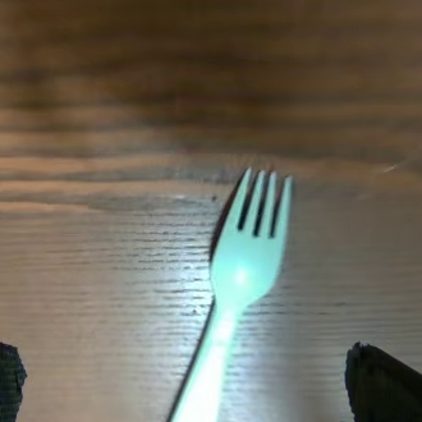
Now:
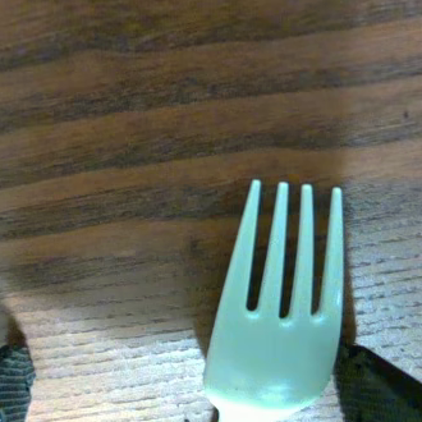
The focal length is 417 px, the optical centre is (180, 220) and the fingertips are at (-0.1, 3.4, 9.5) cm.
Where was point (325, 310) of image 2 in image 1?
[278, 235]
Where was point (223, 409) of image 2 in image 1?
[217, 296]
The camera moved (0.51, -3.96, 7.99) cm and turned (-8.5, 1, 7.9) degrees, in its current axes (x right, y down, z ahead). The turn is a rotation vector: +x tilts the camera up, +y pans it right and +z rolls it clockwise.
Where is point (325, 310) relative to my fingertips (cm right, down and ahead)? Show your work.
Match in image 1: (278, 235)
Lens distortion: small
Corrected for the turn = (278, 235) rotated by (8.5, -1, -7.9) degrees = (268, 160)
Disparity in y = 160 − 310 = -150 px
Pixels from centre = 160 − 220 = -60 px
Depth = (focal length × move down − pixels from centre × move ahead) ÷ disparity = (417 × (-3.96) − (-60) × 7.99) ÷ (-150) = (-1651.32 − (-479.4)) ÷ (-150) = -1171.92 ÷ (-150) = 7.8 cm
Right of the camera = (x − centre x) × depth ÷ focal length = (325 − 180) × 7.8 ÷ 417 = 2.7 cm
Down from the camera = (y − centre y) × depth ÷ focal length = (310 − 220) × 7.8 ÷ 417 = 1.7 cm
From the fingertips = (right, down, depth) − fingertips = (2.7, 1.7, 7.8) − (-0.1, 3.4, 9.5) = (2.8, -1.7, -1.7) cm
If I closed now, would that point be between the fingertips? no
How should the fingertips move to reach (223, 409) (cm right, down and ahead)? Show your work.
Match in image 1: (217, 296)
Lens distortion: small
Corrected for the turn = (217, 296) rotated by (8.5, -1, -7.9) degrees = (215, 228)
Disparity in y = 228 − 409 = -181 px
Pixels from centre = 228 − 220 = 8 px
Depth = (focal length × move down − pixels from centre × move ahead) ÷ disparity = (417 × (-3.96) − 8 × 7.99) ÷ (-181) = (-1651.32 − 63.92) ÷ (-181) = -1715.24 ÷ (-181) = 9.5 cm
Right of the camera = (x − centre x) × depth ÷ focal length = (223 − 180) × 9.5 ÷ 417 = 1.0 cm
Down from the camera = (y − centre y) × depth ÷ focal length = (409 − 220) × 9.5 ÷ 417 = 4.3 cm
From the fingertips = (right, down, depth) − fingertips = (1.0, 4.3, 9.5) − (-0.1, 3.4, 9.5) = (1.1, 0.9, 0.0) cm
If I closed now, would that point be between the fingertips? yes
